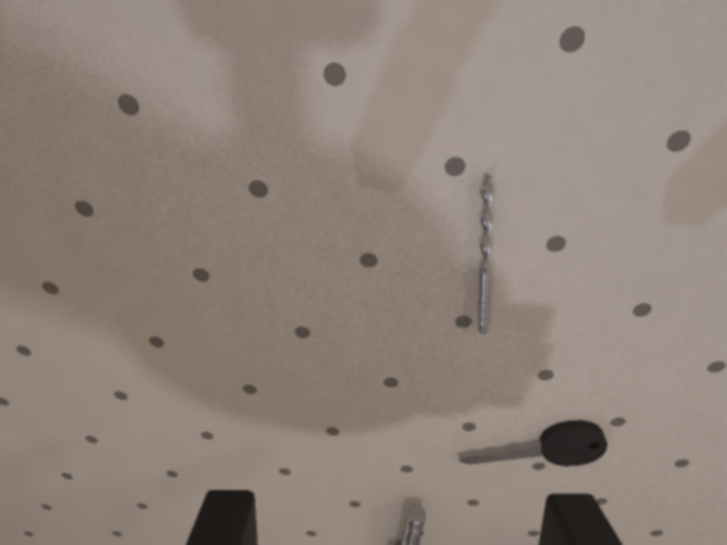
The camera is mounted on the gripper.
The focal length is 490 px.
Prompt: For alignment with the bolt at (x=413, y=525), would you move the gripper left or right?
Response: right

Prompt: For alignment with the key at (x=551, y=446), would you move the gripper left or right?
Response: right

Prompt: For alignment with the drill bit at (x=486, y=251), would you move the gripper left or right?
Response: right

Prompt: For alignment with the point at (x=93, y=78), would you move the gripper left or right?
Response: left

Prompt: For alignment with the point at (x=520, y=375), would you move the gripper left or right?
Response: right

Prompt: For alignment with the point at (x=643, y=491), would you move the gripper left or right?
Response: right

